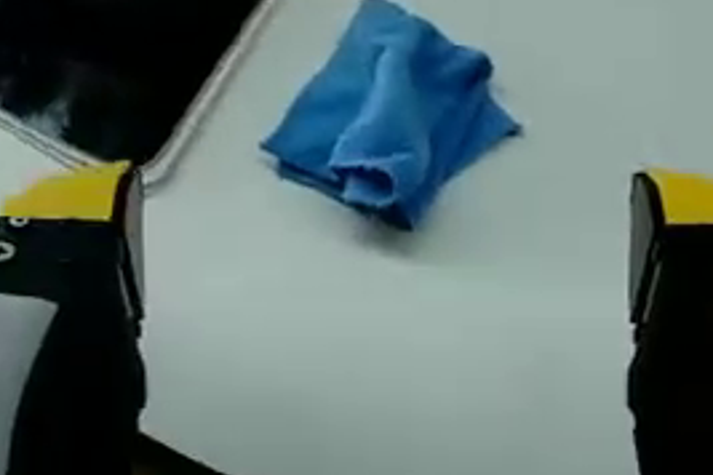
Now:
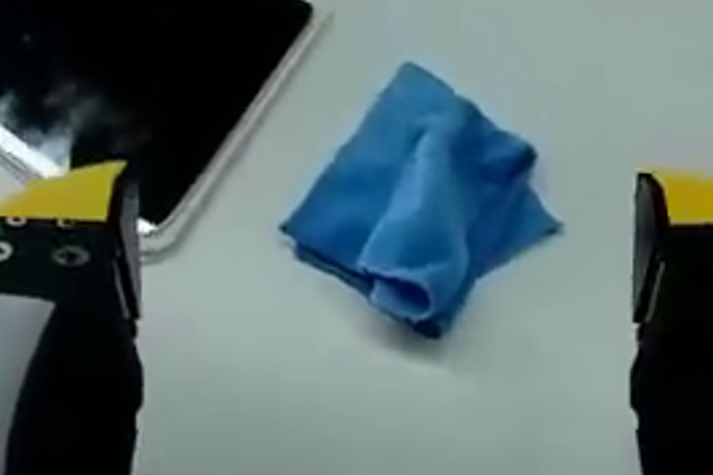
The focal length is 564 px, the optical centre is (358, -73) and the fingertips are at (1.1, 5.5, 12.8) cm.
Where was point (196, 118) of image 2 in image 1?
[179, 66]
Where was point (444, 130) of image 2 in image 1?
[402, 47]
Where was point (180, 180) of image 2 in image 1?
[168, 119]
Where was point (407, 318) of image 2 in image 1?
[376, 208]
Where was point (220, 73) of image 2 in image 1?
[200, 25]
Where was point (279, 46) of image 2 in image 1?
out of view
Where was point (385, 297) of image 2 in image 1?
[355, 190]
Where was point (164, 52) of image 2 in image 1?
[149, 14]
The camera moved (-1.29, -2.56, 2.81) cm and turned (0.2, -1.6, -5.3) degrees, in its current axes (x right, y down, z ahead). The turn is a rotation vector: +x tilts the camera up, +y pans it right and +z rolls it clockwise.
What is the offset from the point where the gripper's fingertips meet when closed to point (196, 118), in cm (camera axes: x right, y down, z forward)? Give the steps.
Same point in image 1: (179, 66)
Lens distortion: too large to triangulate
Depth by eye ≈ 23.9 cm
Right of the camera ≈ -7.4 cm
Down from the camera ≈ 8.7 cm
From the fingertips = (right, down, depth) - fingertips = (-7.4, 8.7, 23.9) - (1.1, 5.5, 12.8) = (-8.5, 3.2, 11.1) cm
Is that point where the fingertips would close? no
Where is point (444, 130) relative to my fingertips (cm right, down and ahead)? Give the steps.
Same point in image 1: (402, 47)
Lens distortion: too large to triangulate
Depth by eye ≈ 20.0 cm
Right of the camera ≈ 3.2 cm
Down from the camera ≈ 7.6 cm
From the fingertips = (right, down, depth) - fingertips = (3.2, 7.6, 20.0) - (1.1, 5.5, 12.8) = (2.1, 2.1, 7.2) cm
Is that point where the fingertips would close? no
